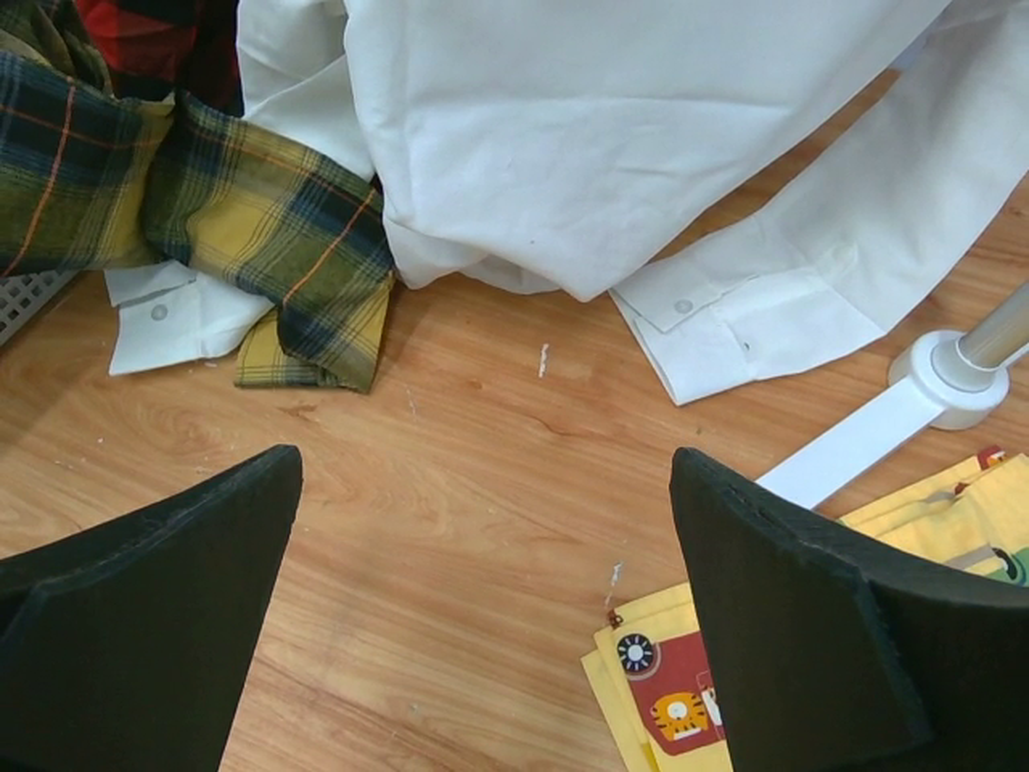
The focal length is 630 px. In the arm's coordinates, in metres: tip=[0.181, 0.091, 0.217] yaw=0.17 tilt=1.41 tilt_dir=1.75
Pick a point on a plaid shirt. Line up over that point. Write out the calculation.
Plaid shirt: at (113, 184)
Where the gripper would land: (500, 625)
Offset right in the image ≈ -0.221 m
Offset up in the image ≈ 0.218 m
Image right, in the arm's axes = (cos(yaw), sin(yaw)) = (cos(0.17), sin(0.17)) = (0.986, 0.169)
Image up, in the arm's axes = (-sin(yaw), cos(yaw)) = (-0.169, 0.986)
Move = offset right × image right + offset up × image up = -0.221 × (0.986, 0.169) + 0.218 × (-0.169, 0.986) = (-0.255, 0.178) m
New position = tip + move = (0.181, 0.091) + (-0.255, 0.178) = (-0.074, 0.269) m
Distance to move = √((-0.255)² + 0.178²) = 0.311 m
Lined up already (within 0.02 m)? 0.311 ≥ 0.02, so no
